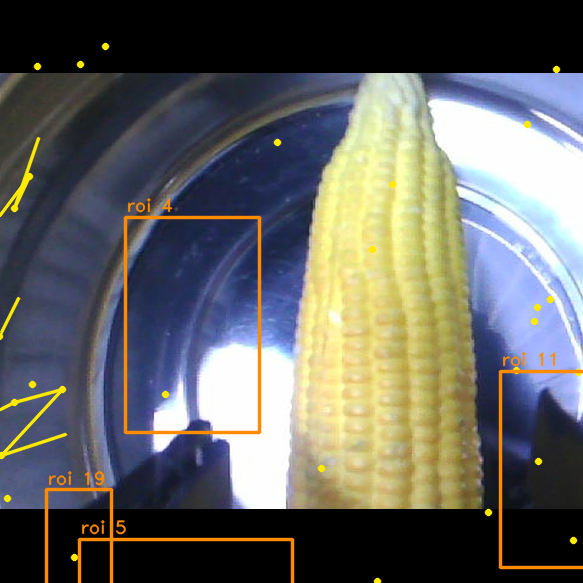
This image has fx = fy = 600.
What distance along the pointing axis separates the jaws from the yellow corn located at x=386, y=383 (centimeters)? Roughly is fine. 3cm
